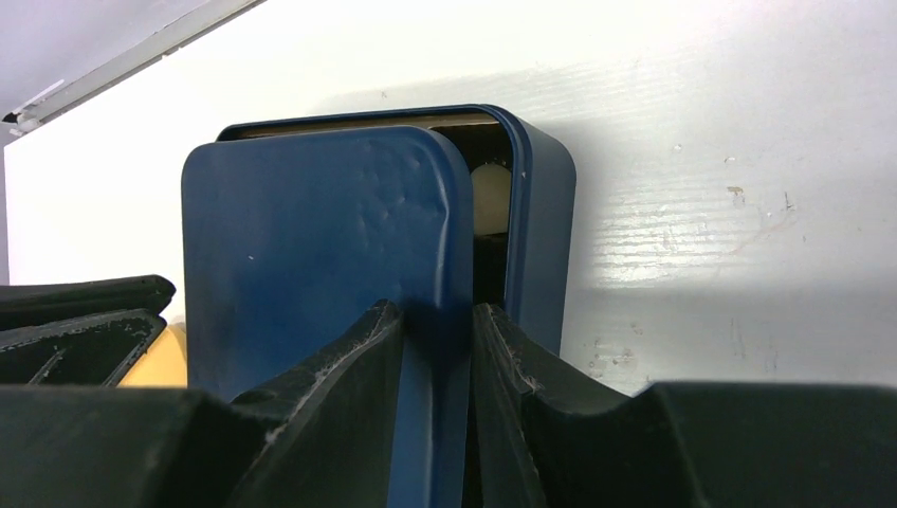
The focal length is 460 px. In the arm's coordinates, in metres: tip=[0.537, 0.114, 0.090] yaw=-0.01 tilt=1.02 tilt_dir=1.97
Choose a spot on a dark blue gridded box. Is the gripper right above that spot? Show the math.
Dark blue gridded box: pixel (522, 258)
Where the gripper would land: (435, 309)
Gap right in the picture ≈ 0.022 m
Gap up in the picture ≈ 0.017 m
Picture right, in the arm's axes = (cos(yaw), sin(yaw)) = (cos(-0.01), sin(-0.01)) = (1.000, -0.010)
Picture up, in the arm's axes = (-sin(yaw), cos(yaw)) = (0.010, 1.000)
Move = gap right × picture right + gap up × picture up = 0.022 × (1.000, -0.010) + 0.017 × (0.010, 1.000) = (0.022, 0.017) m
New position = tip + move = (0.537, 0.114) + (0.022, 0.017) = (0.559, 0.131) m
Distance to move = √(0.022² + 0.017²) = 0.028 m
Lined up (within 0.02 m)? 0.028 ≥ 0.02, so no
